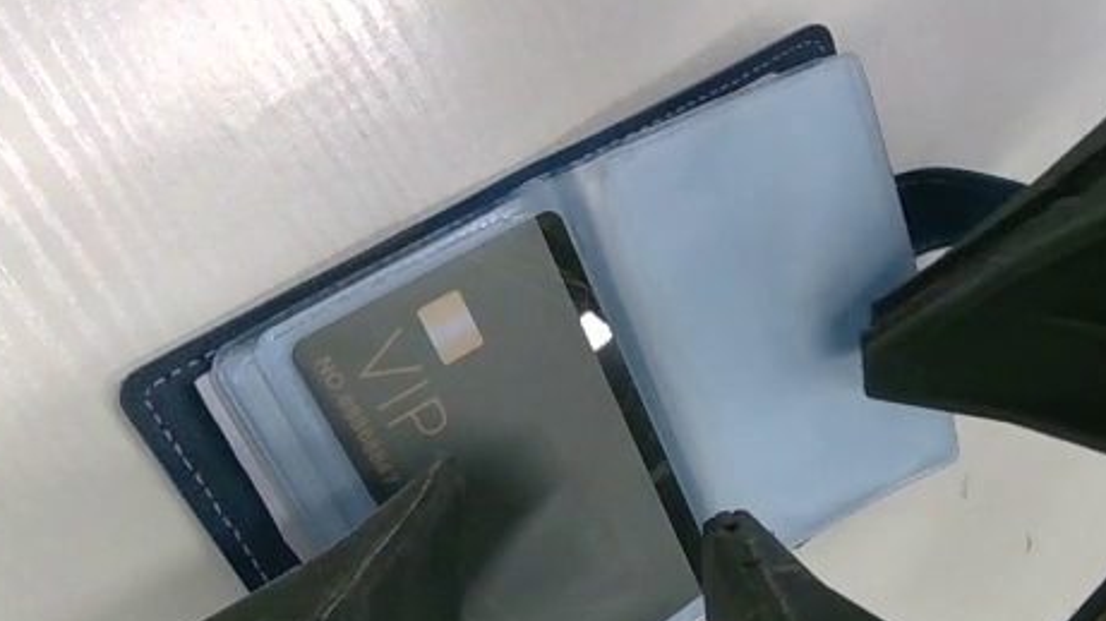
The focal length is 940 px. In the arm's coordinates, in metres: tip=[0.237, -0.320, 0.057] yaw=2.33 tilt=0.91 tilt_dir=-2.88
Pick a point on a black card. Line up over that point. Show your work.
Black card: at (471, 365)
Spot straight below the gripper: (511, 502)
Offset right in the picture ≈ -0.008 m
Offset up in the picture ≈ 0.025 m
Picture right, in the arm's axes = (cos(yaw), sin(yaw)) = (cos(2.33), sin(2.33)) = (-0.688, 0.725)
Picture up, in the arm's axes = (-sin(yaw), cos(yaw)) = (-0.725, -0.688)
Move = offset right * picture right + offset up * picture up = -0.008 * (-0.688, 0.725) + 0.025 * (-0.725, -0.688) = (-0.013, -0.023) m
New position = tip + move = (0.237, -0.320) + (-0.013, -0.023) = (0.224, -0.343) m
Length of the move = sqrt((-0.013)^2 + (-0.023)^2) = 0.026 m
Lined up before moving (within 0.02 m)? 0.026 >= 0.02, so no
